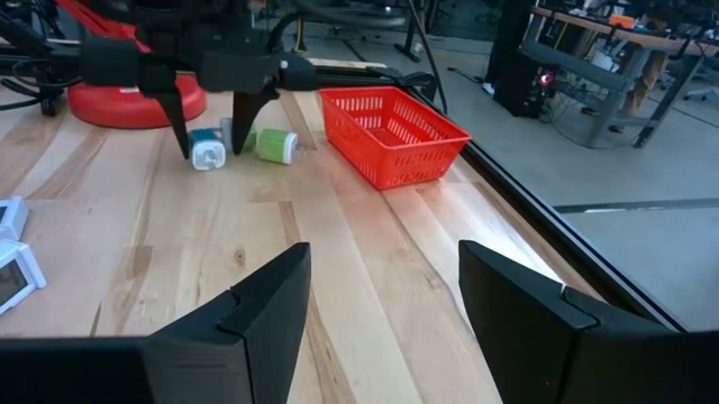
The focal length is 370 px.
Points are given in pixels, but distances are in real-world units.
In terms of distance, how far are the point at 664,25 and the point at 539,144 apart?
1.252m

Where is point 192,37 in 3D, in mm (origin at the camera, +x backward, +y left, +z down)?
(-264, 120, -117)

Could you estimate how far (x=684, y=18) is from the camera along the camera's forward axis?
102.80 inches

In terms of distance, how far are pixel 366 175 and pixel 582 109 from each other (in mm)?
3794

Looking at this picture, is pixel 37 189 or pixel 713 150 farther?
pixel 713 150

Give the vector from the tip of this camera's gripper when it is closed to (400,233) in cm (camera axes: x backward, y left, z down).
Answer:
(-21.4, -2.7, 1.2)

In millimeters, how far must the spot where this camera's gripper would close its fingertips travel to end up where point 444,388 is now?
144

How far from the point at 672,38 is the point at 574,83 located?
711 mm

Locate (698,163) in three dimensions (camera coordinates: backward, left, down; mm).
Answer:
(-2943, -2768, -288)

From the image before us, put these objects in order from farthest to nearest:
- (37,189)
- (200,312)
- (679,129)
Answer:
(679,129) → (37,189) → (200,312)

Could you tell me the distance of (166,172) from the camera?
346mm

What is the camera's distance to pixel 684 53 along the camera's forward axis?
8.722ft

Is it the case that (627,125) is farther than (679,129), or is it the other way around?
(679,129)

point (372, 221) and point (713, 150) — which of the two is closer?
point (372, 221)

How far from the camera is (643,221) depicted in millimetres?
2081

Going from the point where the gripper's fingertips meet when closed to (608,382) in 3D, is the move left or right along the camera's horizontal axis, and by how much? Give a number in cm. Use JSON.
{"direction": "right", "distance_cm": 2.5}

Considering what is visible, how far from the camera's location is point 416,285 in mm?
275

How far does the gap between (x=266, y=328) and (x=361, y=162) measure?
1.065 ft

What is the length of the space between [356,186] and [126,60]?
8.66 inches

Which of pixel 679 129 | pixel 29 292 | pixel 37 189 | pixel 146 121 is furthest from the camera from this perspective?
pixel 679 129

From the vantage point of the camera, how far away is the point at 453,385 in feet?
0.701

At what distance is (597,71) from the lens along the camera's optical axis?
293.7cm

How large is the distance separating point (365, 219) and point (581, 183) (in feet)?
8.151

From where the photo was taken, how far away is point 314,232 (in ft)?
1.008

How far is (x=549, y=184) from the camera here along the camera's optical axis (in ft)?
7.498

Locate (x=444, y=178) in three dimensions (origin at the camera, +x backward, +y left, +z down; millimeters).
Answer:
(-415, -98, -23)

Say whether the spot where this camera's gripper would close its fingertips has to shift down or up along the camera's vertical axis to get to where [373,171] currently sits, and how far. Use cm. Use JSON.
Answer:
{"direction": "up", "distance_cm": 4.6}
